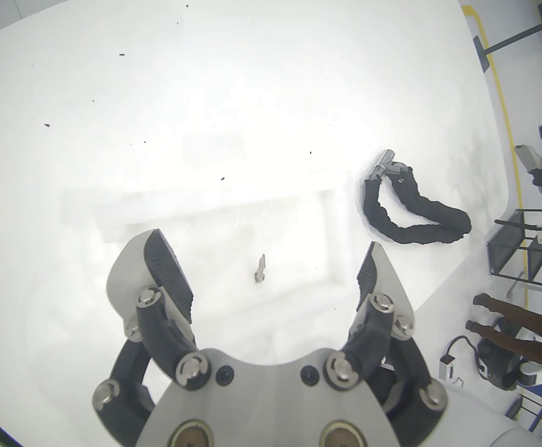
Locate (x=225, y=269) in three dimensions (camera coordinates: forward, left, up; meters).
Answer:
(0.230, 0.047, -0.044)

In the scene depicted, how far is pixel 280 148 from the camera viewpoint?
0.25m

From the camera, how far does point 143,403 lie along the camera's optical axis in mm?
64

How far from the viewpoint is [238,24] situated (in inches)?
8.72

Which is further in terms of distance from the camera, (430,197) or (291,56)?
(430,197)

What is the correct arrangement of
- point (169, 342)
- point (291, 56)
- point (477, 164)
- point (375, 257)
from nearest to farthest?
point (169, 342), point (375, 257), point (291, 56), point (477, 164)

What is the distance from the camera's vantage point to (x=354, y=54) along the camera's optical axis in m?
0.28

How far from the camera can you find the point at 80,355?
0.19 meters

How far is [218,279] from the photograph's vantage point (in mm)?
228

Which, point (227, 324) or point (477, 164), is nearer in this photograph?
point (227, 324)

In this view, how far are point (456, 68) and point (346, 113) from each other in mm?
312

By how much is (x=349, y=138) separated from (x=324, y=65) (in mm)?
102

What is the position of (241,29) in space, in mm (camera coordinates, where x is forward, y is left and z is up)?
(223, 29, 236)

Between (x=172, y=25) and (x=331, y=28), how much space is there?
20.7 centimetres

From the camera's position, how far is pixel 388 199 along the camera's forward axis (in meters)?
0.32

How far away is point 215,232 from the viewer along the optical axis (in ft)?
0.74

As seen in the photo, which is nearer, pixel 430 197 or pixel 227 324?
pixel 227 324

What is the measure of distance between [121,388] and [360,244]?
1.031 feet

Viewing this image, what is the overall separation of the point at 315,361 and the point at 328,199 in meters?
0.24

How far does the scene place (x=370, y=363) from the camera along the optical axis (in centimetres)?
6.3

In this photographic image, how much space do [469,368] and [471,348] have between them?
0.882 ft

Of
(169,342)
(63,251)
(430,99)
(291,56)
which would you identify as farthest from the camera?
(430,99)

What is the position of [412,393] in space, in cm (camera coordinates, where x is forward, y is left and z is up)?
(6.1, -4.8, -5.3)
